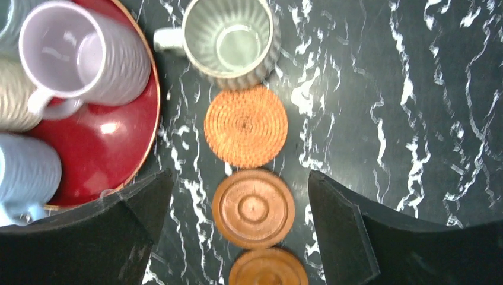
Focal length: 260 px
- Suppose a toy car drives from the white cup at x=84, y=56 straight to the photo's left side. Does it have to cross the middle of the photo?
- no
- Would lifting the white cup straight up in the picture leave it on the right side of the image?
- no
